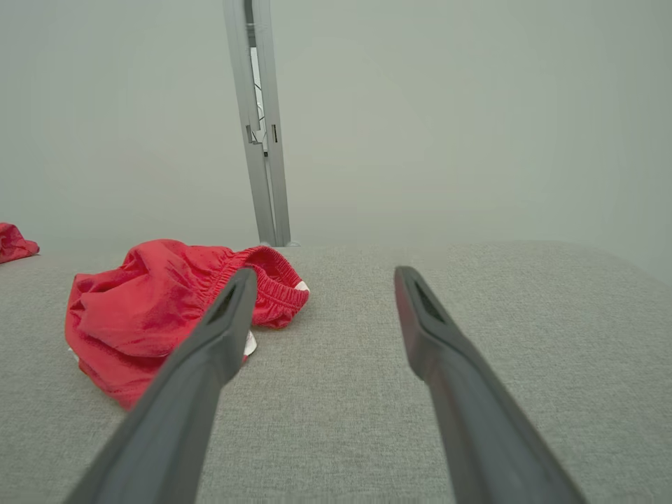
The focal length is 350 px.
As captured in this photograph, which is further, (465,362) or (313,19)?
(313,19)

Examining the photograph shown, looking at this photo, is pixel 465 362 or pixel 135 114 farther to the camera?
pixel 135 114

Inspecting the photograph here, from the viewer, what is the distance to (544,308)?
34.6 centimetres

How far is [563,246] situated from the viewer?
0.49 metres

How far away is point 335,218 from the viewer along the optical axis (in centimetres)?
77.6

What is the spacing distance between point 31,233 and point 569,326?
108.8 cm

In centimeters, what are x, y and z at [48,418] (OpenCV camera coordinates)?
(-20.8, 12.2, 23.1)

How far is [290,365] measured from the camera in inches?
10.83

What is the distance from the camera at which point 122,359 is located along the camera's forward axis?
0.24 meters

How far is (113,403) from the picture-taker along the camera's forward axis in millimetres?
243

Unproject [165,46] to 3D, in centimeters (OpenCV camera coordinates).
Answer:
(-32.0, -38.7, 62.2)

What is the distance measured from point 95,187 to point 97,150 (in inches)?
3.46

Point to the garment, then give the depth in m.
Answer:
(151, 307), 0.238 m

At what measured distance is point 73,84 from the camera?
650 millimetres

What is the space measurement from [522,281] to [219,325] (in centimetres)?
38.6

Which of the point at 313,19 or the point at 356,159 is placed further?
the point at 356,159

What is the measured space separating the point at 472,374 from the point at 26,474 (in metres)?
0.28

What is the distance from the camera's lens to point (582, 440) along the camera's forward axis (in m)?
0.22
